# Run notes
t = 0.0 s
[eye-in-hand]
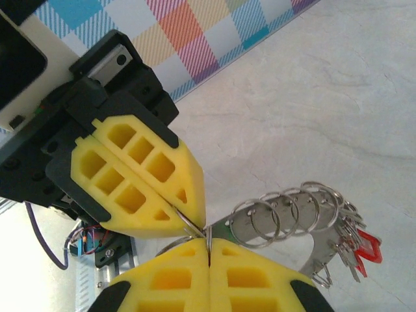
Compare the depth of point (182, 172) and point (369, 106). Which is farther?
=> point (369, 106)
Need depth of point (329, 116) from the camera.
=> 40.6 cm
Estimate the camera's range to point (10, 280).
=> 52.8 cm
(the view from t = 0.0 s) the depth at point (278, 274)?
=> 6.5 cm
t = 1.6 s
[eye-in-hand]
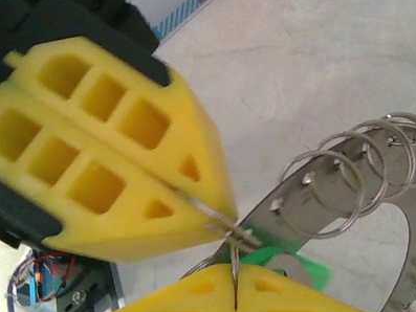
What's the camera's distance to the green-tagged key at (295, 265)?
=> 11.0 cm
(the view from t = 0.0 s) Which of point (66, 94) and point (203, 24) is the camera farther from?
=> point (203, 24)
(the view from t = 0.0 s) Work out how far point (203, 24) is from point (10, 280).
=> 73.4 cm
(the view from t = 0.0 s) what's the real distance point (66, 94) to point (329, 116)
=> 39.1 cm
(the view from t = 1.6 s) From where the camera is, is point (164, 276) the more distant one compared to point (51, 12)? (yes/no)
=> yes
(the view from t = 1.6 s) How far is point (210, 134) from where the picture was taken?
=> 10.7 cm
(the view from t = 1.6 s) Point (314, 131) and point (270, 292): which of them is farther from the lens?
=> point (314, 131)
